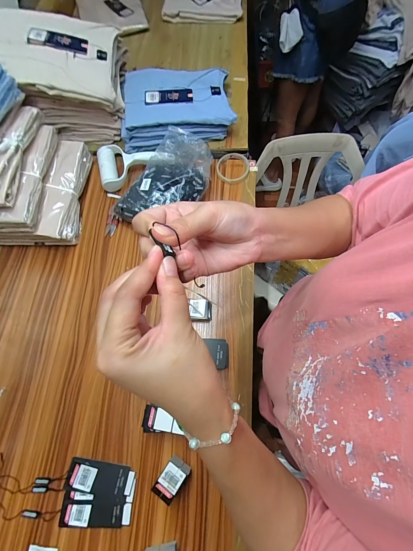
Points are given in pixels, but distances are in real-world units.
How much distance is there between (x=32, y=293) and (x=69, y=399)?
9.94 inches

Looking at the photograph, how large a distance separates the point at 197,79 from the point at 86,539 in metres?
1.022

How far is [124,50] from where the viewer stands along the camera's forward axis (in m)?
0.716

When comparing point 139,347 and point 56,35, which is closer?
point 139,347

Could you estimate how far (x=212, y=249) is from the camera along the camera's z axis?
9.05 inches

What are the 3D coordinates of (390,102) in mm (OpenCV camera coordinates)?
(1031, -960, 1409)

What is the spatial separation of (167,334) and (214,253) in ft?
0.309

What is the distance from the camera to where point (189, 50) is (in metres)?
0.877

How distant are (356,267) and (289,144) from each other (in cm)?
73.4

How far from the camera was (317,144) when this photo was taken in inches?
32.85

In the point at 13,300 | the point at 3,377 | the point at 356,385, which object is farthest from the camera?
the point at 13,300

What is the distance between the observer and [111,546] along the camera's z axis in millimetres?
411

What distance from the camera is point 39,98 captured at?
0.625m

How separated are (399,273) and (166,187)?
1.606 ft

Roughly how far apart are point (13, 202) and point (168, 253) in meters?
0.514

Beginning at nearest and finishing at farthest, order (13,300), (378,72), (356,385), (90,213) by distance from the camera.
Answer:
(356,385) → (13,300) → (90,213) → (378,72)

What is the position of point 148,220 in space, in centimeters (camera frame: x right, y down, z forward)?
(-4.4, -4.2, 20.1)

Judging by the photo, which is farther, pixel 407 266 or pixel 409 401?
pixel 407 266

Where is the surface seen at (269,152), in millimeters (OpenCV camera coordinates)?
(214, -407, 853)

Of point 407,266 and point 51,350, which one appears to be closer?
point 407,266

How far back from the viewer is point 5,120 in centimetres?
54.8

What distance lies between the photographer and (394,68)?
1135mm

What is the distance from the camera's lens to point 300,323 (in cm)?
30.7
